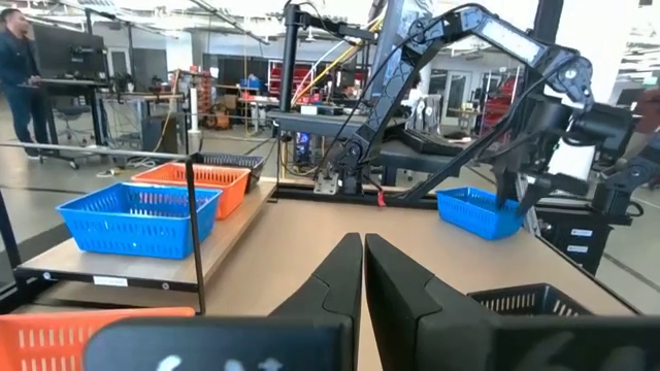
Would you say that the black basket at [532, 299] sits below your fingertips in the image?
Yes.
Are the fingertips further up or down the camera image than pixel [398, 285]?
Up.
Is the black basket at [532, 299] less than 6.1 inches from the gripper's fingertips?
No.
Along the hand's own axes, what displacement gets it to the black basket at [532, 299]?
Right: 8.4 inches, down: 7.4 inches and forward: 8.4 inches.
